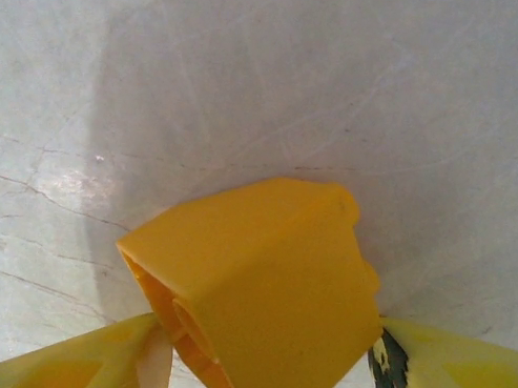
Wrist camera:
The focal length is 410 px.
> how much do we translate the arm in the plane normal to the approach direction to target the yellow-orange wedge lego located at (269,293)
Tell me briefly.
The move is 0cm to the left and 3cm up.
